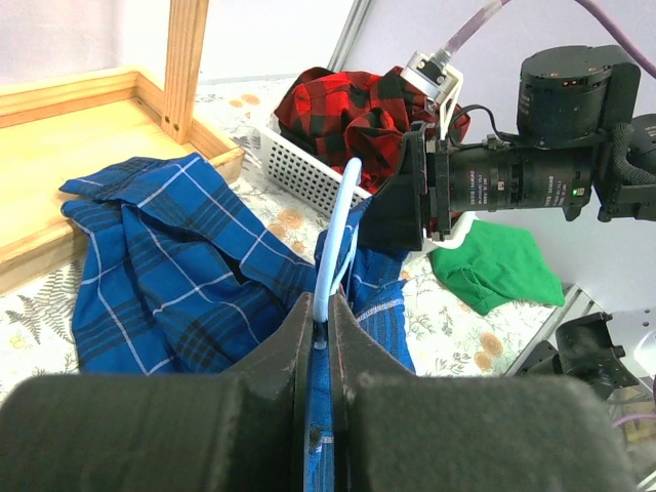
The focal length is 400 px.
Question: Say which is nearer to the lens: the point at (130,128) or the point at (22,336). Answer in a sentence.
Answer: Of the point at (130,128) and the point at (22,336), the camera is closer to the point at (22,336).

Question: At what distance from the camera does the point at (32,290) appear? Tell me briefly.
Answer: The scene depth at the point at (32,290) is 401 millimetres.

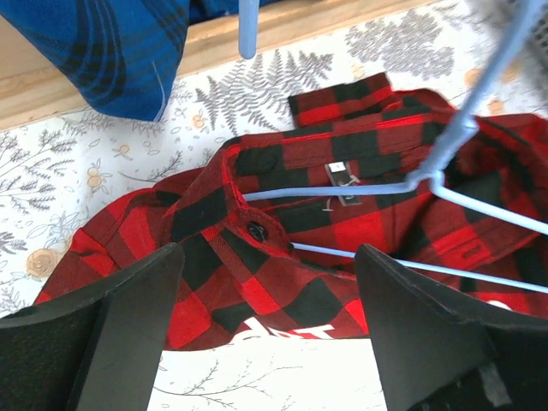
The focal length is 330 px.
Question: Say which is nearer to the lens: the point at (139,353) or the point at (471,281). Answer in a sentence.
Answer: Of the point at (139,353) and the point at (471,281), the camera is closer to the point at (139,353).

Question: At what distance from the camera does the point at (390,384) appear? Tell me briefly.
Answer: The scene depth at the point at (390,384) is 108 millimetres.

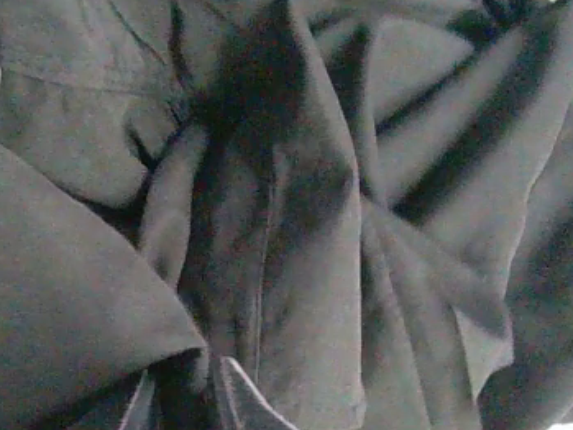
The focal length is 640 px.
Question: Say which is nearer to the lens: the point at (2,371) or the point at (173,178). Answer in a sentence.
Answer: Of the point at (2,371) and the point at (173,178), the camera is closer to the point at (2,371).

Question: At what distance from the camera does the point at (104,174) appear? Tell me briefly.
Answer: The scene depth at the point at (104,174) is 162 millimetres.

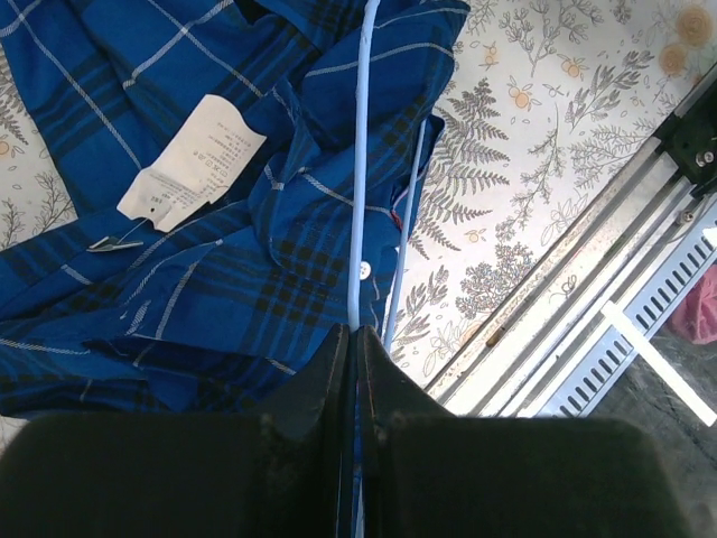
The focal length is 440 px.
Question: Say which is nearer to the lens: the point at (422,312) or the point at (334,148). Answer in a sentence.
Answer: Of the point at (422,312) and the point at (334,148), the camera is closer to the point at (334,148).

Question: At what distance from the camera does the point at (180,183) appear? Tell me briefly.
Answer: The scene depth at the point at (180,183) is 266 millimetres.

